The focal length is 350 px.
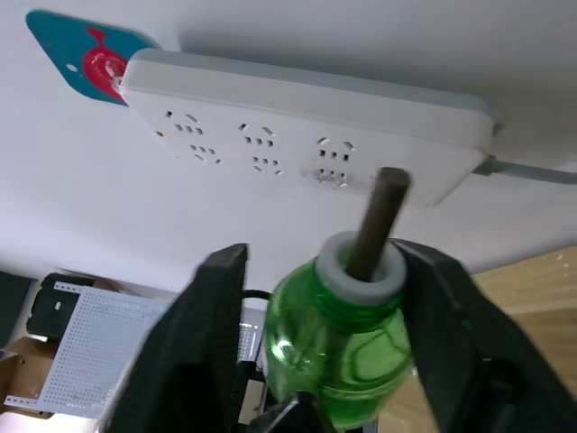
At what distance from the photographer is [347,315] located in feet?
0.27

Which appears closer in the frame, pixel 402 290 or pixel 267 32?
pixel 402 290

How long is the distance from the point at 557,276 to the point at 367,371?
33.8 centimetres

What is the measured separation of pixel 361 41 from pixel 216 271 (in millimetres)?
133

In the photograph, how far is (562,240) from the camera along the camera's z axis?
12.41 inches

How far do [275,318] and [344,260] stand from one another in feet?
0.09

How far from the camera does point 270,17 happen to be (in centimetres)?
16.0

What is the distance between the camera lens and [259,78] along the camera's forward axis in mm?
148

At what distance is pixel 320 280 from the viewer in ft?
0.28

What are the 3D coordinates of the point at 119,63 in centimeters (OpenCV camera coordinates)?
(-9.6, -8.5, 19.9)

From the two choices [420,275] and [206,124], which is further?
[206,124]

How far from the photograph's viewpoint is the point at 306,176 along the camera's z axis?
20.8cm

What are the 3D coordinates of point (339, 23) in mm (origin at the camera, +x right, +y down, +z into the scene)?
(22, -84, 155)

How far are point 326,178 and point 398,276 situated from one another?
125mm

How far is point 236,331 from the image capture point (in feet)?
0.26

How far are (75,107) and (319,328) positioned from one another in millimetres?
254

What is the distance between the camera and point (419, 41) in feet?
0.51

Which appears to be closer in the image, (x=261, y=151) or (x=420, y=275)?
(x=420, y=275)

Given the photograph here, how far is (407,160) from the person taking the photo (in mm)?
159

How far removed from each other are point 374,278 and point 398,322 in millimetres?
15

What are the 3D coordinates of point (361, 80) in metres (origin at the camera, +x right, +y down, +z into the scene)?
(0.030, -0.055, 0.145)
